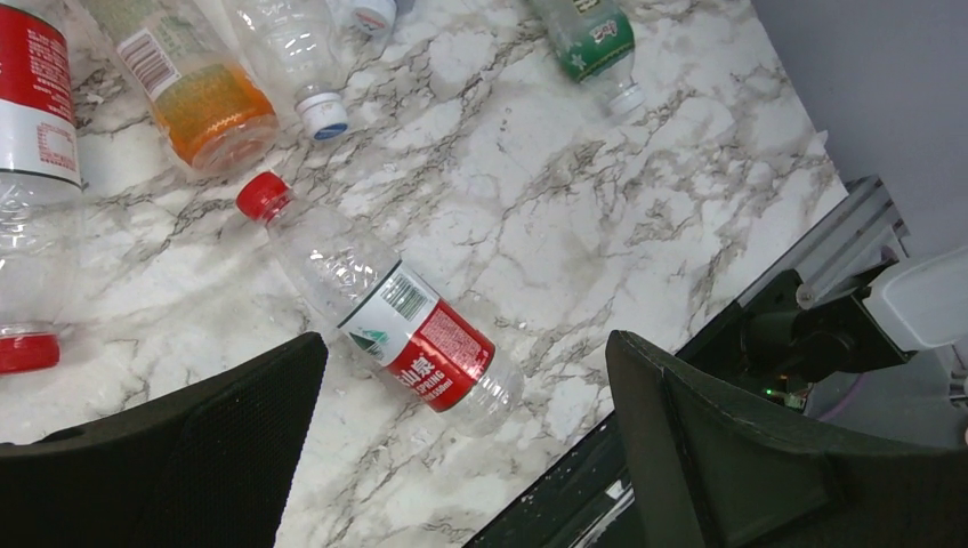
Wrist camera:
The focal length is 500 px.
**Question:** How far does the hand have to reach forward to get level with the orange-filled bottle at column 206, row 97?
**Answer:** About 18.2 centimeters.

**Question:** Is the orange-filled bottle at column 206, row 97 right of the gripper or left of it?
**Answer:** Going by the photo, left.

